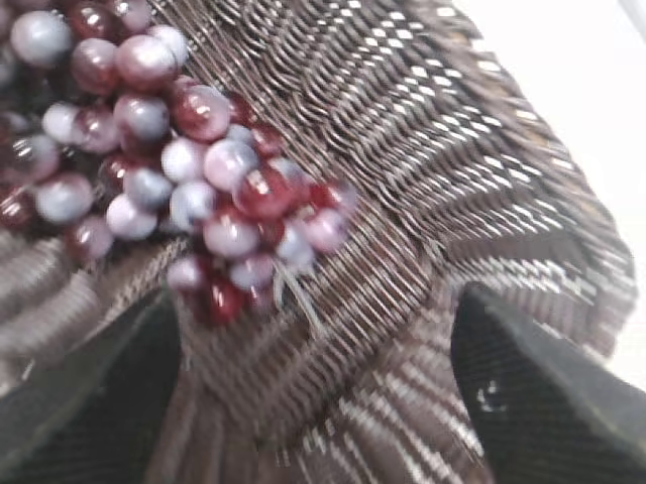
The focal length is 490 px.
* **the wicker near [387, 95] offset from gripper (L/R):** right: 26 mm
* **Gripper-view vertical move to the wicker near [387, 95]:** up
* **fingertips to the wicker near [387, 95] along approach axis:** 85 mm
